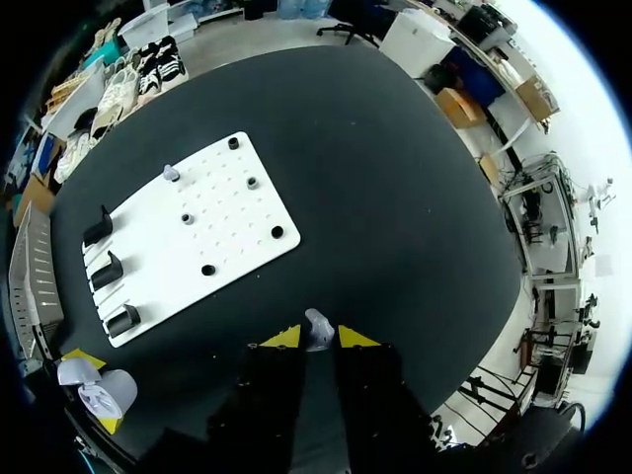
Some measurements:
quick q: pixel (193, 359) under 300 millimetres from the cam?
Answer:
yes
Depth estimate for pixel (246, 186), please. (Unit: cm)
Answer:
It's roughly 20.8 centimetres from the lens.
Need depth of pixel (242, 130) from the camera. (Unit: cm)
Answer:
It's about 22.3 centimetres away.
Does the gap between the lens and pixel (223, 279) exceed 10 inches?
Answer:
no
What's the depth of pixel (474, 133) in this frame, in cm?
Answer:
Pixel (474, 133) sits about 147.2 centimetres away.
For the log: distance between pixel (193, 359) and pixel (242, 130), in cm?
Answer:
Approximately 28.5 centimetres.
